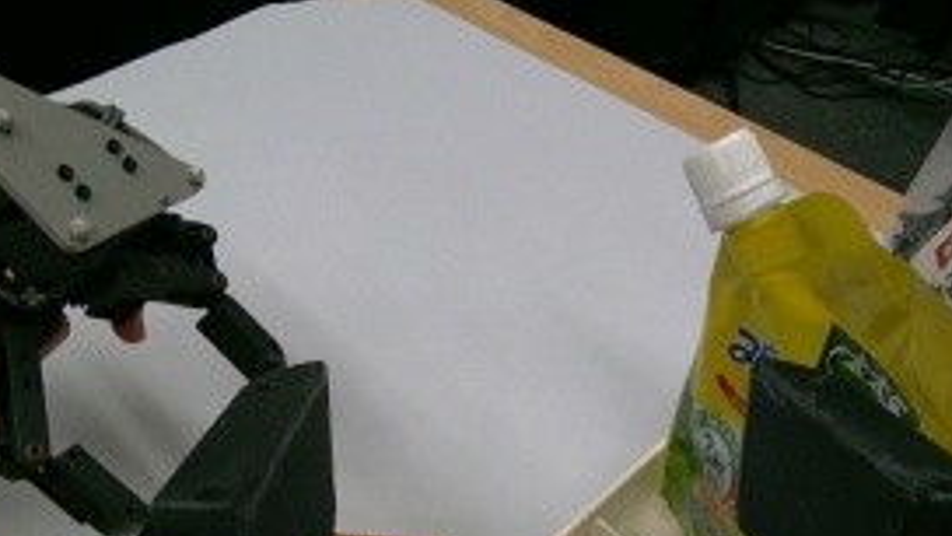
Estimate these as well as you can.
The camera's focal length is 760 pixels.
### would the white cap at [736, 187] be more than 3.9 cm across
Yes or no?
no

### How far back from the lens is the white cap at [736, 187]? (Unit: centimeters)
roughly 19.3 cm

